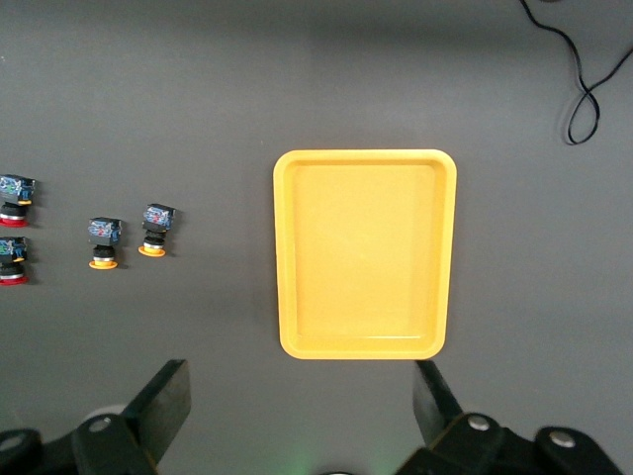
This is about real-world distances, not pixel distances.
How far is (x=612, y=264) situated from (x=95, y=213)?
2.723 feet

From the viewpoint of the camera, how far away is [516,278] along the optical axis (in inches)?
24.04

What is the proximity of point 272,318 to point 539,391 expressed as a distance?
47.8cm

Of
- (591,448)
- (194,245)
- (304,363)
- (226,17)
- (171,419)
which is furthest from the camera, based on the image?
(304,363)

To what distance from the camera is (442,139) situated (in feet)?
1.856

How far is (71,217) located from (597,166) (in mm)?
823

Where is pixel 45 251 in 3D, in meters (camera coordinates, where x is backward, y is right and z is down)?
(-0.631, -0.457, 0.022)

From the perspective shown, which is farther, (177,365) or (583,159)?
(583,159)

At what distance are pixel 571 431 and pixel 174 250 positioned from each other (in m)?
0.606

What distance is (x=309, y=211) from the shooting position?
0.595 m

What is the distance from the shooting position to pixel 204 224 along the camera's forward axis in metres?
0.610

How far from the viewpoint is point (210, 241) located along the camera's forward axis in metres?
0.616

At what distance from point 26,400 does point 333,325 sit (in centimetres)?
58.5

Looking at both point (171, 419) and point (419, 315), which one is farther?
point (419, 315)

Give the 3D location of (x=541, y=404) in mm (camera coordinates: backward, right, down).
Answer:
(-662, 387, 289)

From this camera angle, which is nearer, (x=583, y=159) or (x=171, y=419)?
(x=171, y=419)

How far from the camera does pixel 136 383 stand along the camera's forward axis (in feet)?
2.230

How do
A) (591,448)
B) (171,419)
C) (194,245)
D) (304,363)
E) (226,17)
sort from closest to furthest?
(591,448), (171,419), (226,17), (194,245), (304,363)

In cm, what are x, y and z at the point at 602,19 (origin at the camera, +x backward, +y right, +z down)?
(-52.3, 38.9, -30.2)

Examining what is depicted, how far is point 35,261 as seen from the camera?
63.6cm

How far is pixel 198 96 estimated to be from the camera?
1.853 feet

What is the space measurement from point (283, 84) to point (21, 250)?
1.642 feet

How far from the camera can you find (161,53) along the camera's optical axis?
0.552 meters
